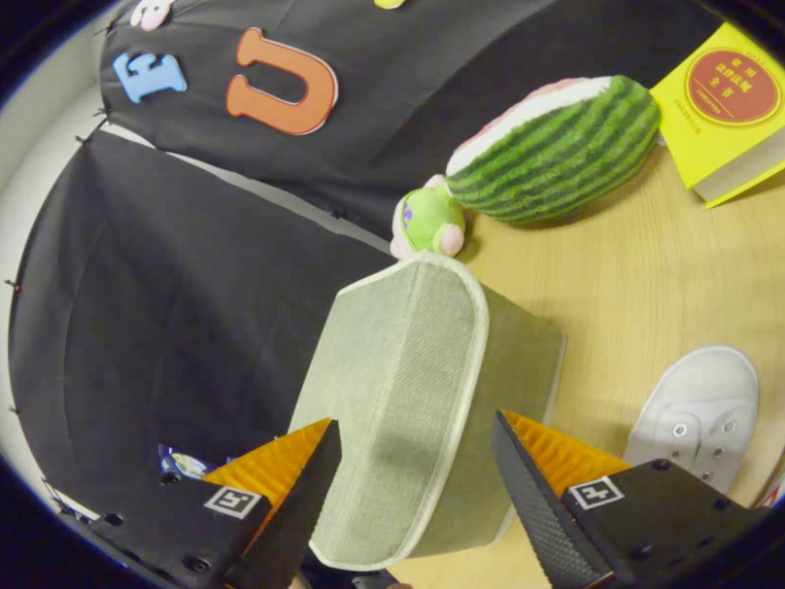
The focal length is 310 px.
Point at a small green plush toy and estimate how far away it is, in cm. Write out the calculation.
Position in the image: (426, 225)
Opposite edges: (392, 218), (462, 214)
Size in pixels = sqrt((462 - 392)^2 + (218 - 214)^2) = 70 px
Physical size: about 11.3 cm
Distance = focal length * physical size / size in pixels = 310 * 11.3 / 70 = 50.0 cm
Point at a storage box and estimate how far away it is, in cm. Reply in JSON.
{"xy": [435, 356], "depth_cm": 19.0}
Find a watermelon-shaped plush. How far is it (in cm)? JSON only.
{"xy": [565, 144], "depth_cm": 23.3}
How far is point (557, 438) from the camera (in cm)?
10.6
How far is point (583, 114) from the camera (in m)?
0.204
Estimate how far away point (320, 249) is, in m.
0.999
